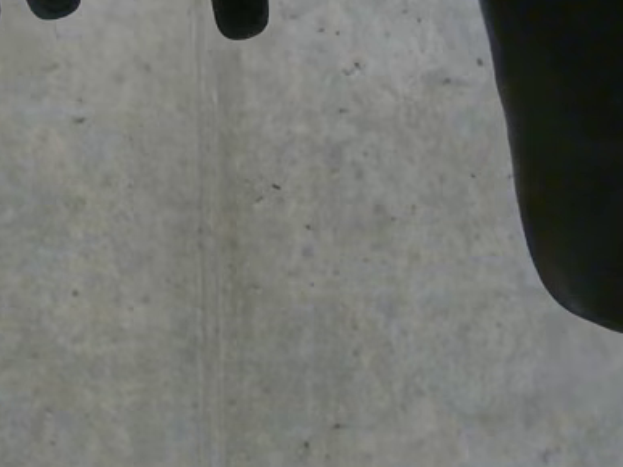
**How far away does the bare concrete wall at (x=206, y=326) sit from the point where this was shot?**
Approx. 64.8 centimeters

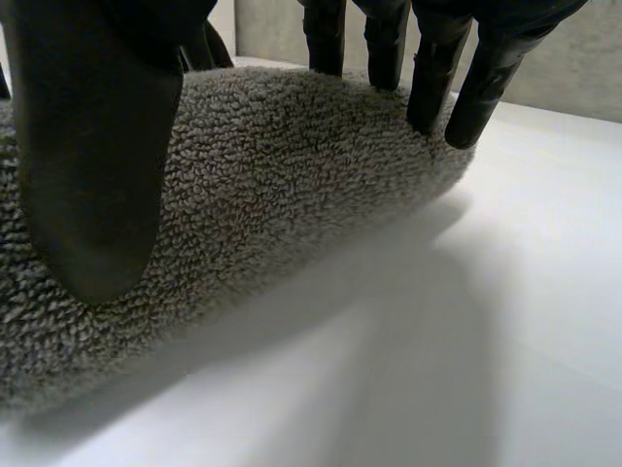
**How far away does the point at (x=575, y=20) sit from the point where this was shot?**
Approx. 51.2 centimeters

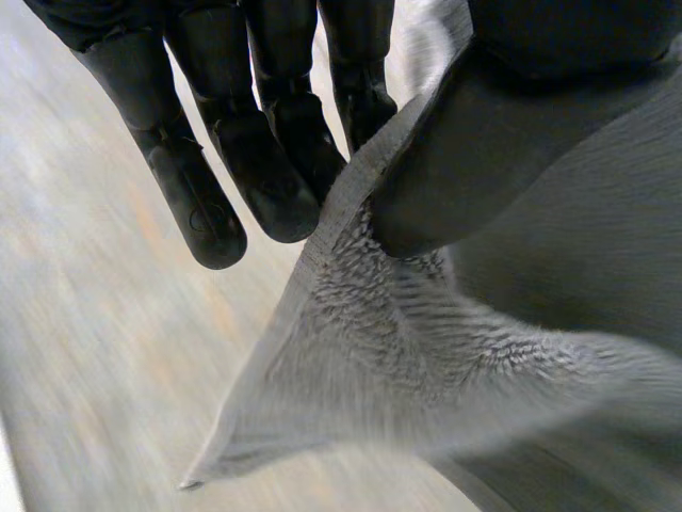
**How far away does the point at (x=122, y=480) sit from the point where this was shot?**
Approx. 47.7 centimeters

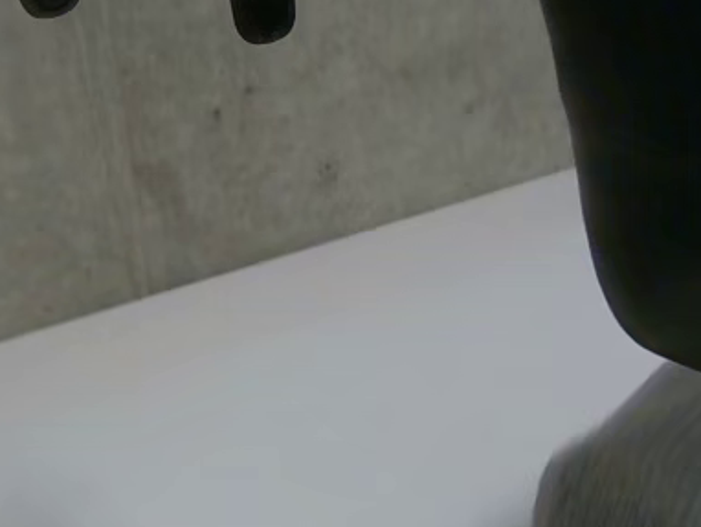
**How far away does the point at (x=63, y=269) sit from the point where this was shot?**
Approx. 60.5 centimeters

